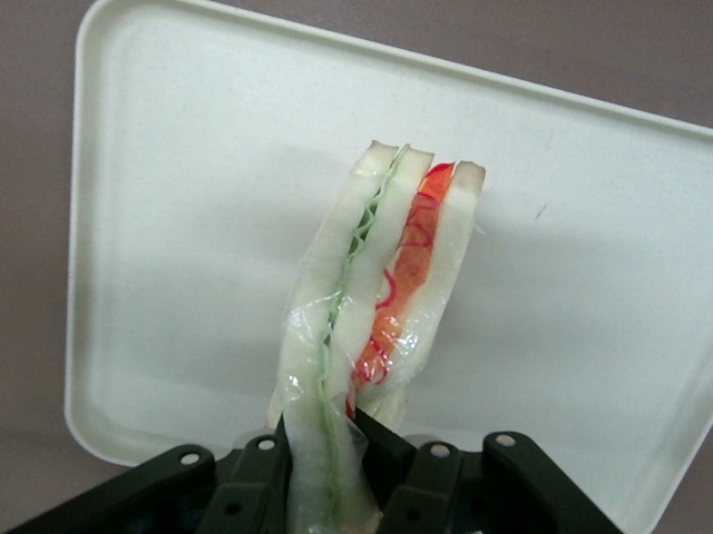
camera range to the sandwich at (372, 334) (centimetres) = 13.3
distance from camera to the surface at (541, 347) (centimetres) = 26.1
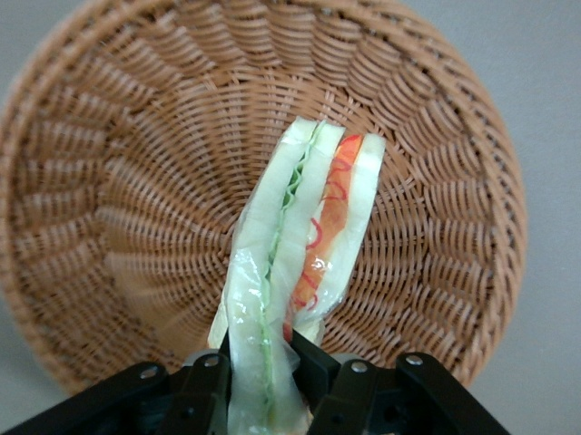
camera range to the surface at (49, 159) (centimetres) = 20.1
distance from camera to the reddish-brown wicker basket at (137, 181) (centimetres) = 22.7
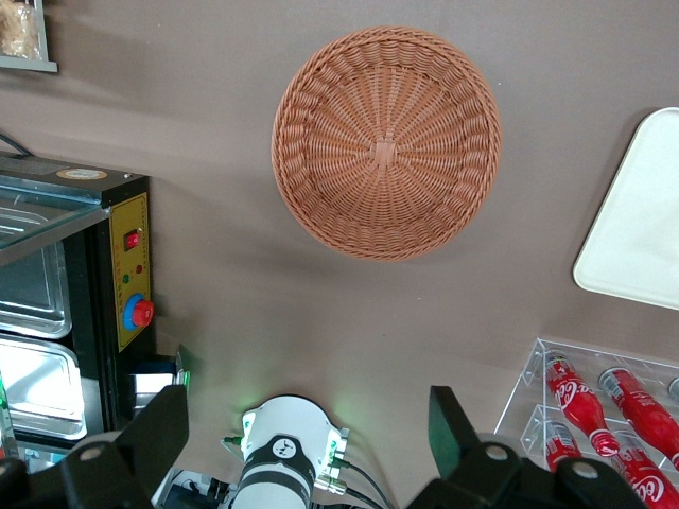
camera range to the surface at (75, 371) (centimetres) = 63.4
distance from camera to the surface at (76, 332) (centimetres) = 59.0
